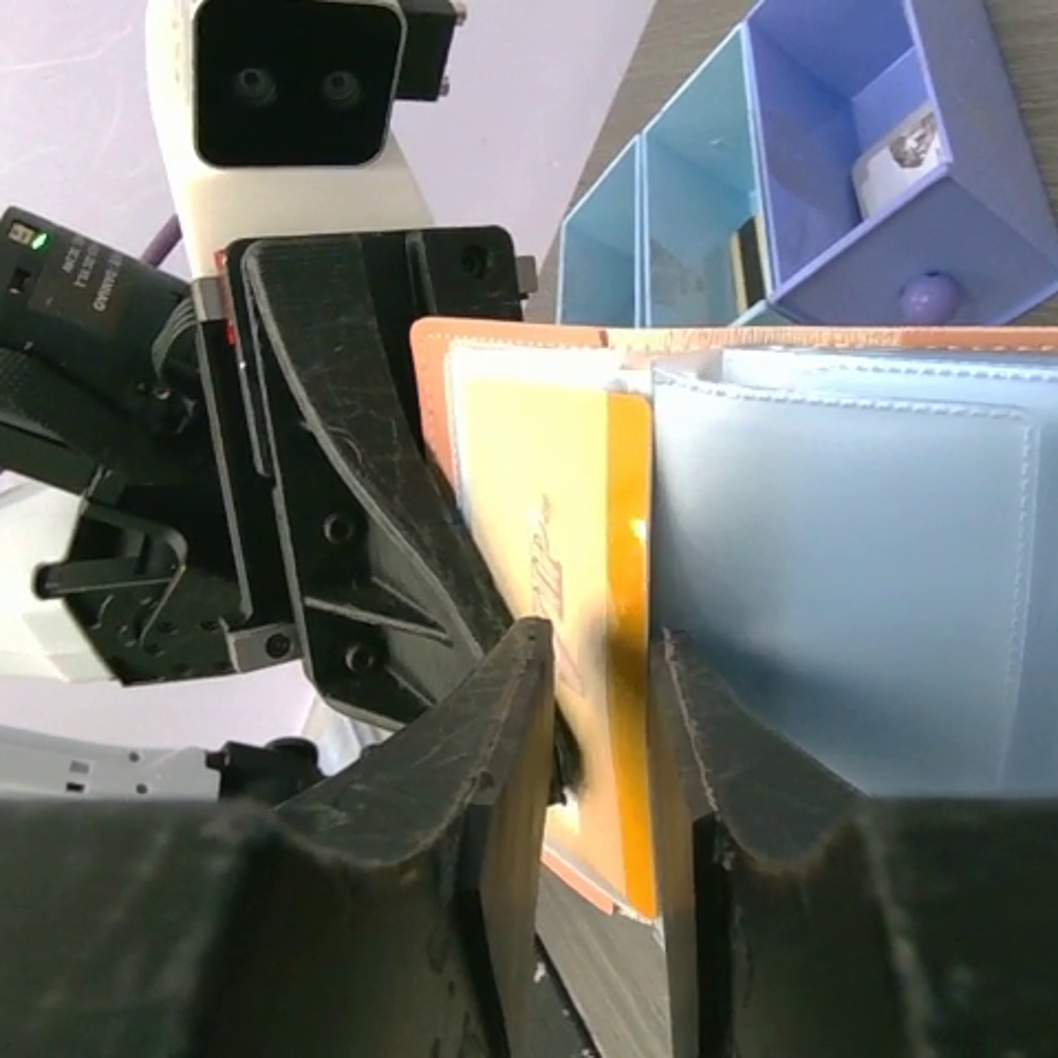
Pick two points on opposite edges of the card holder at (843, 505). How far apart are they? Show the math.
Actual size ~ 5.1 cm
Opposite edges: (650, 569), (1027, 606)
Apparent size = sqrt((1027 - 650)**2 + (606 - 569)**2) = 379 px
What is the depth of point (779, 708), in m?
0.130
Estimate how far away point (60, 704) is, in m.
0.746
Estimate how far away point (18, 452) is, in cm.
25.9
